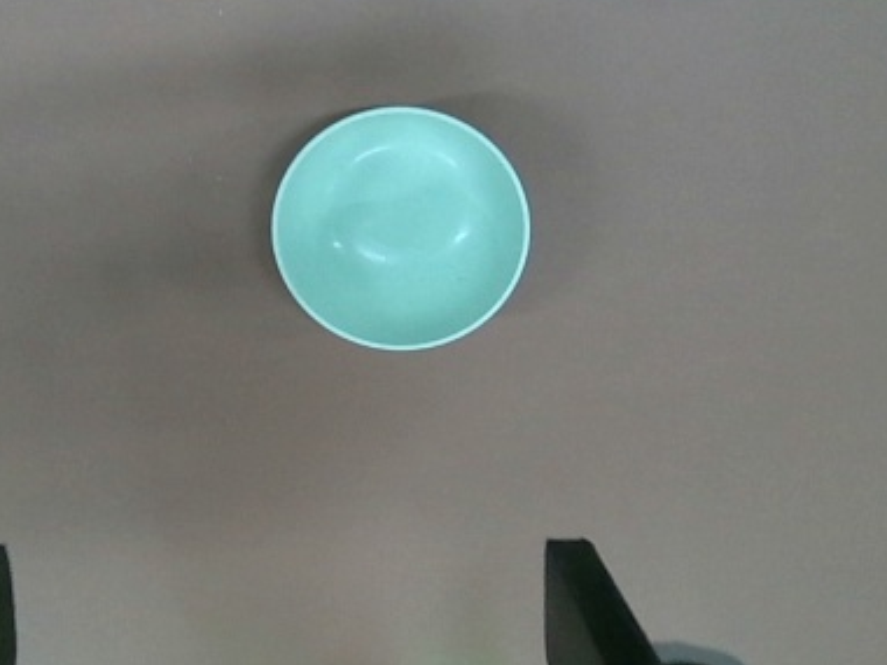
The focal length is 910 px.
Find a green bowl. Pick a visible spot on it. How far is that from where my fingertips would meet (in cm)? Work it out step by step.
Where the fingertips would meet: at (280, 558), depth ≈ 16.4 cm
Green bowl: at (400, 227), depth ≈ 51.4 cm
Forward = object depth - fingertip depth = 51.4 - 16.4 = 35.0 cm
Right of the fingertips ≈ 4.5 cm
Down from the fingertips ≈ -6.1 cm
Total distance = sqrt(forward^2 + right^2 + down^2) = sqrt(35.0^2 + 4.5^2 + (-6.1)^2) = 35.8 cm
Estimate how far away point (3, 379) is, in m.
0.579
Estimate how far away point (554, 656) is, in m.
0.142
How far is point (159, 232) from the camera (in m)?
0.538
